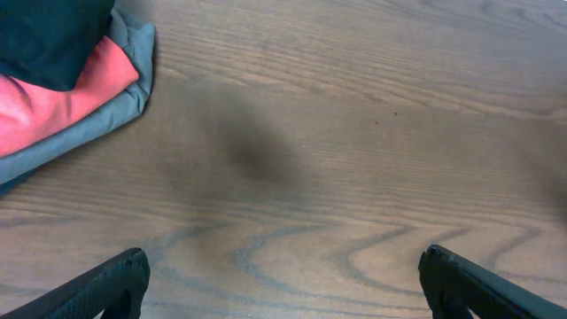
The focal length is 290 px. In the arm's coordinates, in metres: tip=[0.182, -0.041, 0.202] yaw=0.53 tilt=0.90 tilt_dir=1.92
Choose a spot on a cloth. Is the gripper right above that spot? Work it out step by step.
Cloth: at (130, 34)
Going straight down, the gripper lands at: (236, 280)
Error right in the picture ≈ -0.142 m
Error up in the picture ≈ 0.252 m
Picture right, in the arm's axes = (cos(yaw), sin(yaw)) = (cos(0.53), sin(0.53)) = (0.863, 0.506)
Picture up, in the arm's axes = (-sin(yaw), cos(yaw)) = (-0.506, 0.863)
Move = error right × picture right + error up × picture up = -0.142 × (0.863, 0.506) + 0.252 × (-0.506, 0.863) = (-0.250, 0.146) m
New position = tip + move = (0.182, -0.041) + (-0.250, 0.146) = (-0.068, 0.105) m
Distance to move = √((-0.250)² + 0.146²) = 0.290 m
Lined up (within 0.02 m)? 0.290 ≥ 0.02, so no
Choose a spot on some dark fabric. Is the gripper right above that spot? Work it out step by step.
Dark fabric: at (51, 30)
Going straight down, the gripper lands at: (236, 280)
Error right in the picture ≈ -0.149 m
Error up in the picture ≈ 0.152 m
Picture right, in the arm's axes = (cos(yaw), sin(yaw)) = (cos(0.53), sin(0.53)) = (0.863, 0.506)
Picture up, in the arm's axes = (-sin(yaw), cos(yaw)) = (-0.506, 0.863)
Move = error right × picture right + error up × picture up = -0.149 × (0.863, 0.506) + 0.152 × (-0.506, 0.863) = (-0.205, 0.056) m
New position = tip + move = (0.182, -0.041) + (-0.205, 0.056) = (-0.023, 0.015) m
Distance to move = √((-0.205)² + 0.056²) = 0.213 m
Lined up (within 0.02 m)? 0.213 ≥ 0.02, so no
